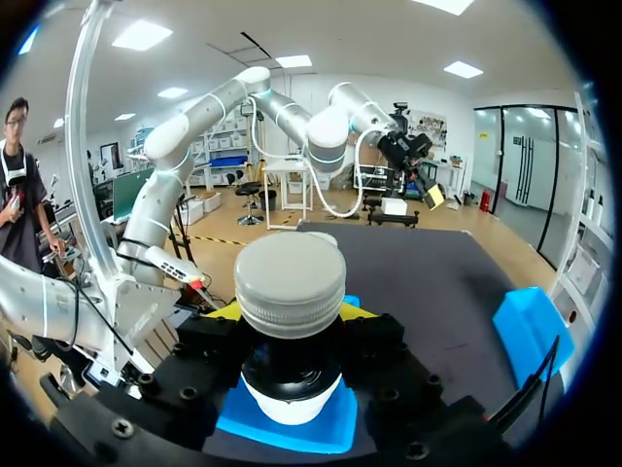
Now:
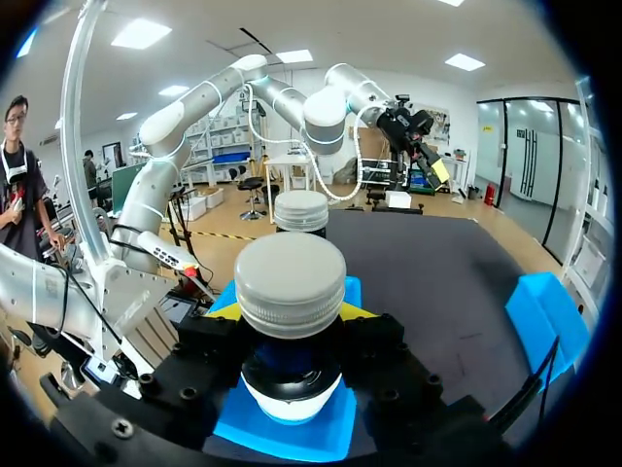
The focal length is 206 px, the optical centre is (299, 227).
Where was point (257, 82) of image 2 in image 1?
[260, 95]
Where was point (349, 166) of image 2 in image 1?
[346, 172]
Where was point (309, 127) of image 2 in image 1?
[312, 147]
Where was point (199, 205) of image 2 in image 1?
[197, 209]
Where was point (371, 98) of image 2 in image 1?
[374, 121]
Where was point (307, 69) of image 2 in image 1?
[306, 74]
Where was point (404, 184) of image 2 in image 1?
[400, 190]
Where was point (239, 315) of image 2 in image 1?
on the gripper
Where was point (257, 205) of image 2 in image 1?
[254, 210]
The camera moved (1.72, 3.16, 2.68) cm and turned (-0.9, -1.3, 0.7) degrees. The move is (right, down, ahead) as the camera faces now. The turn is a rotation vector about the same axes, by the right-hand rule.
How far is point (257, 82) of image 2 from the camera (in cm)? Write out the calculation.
In image 1: (260, 95)
Lens distortion: too large to triangulate
Estimated depth ≈ 55.5 cm
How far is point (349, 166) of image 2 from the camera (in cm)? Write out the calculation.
In image 1: (346, 172)
Lens distortion: small
Without the rotation = (346, 172) rotated by (0.9, 1.3, -0.7) degrees = (350, 168)
Parallax in y = 168 - 166 = 2 px, too small to triangulate
Estimated depth ≈ 405.5 cm
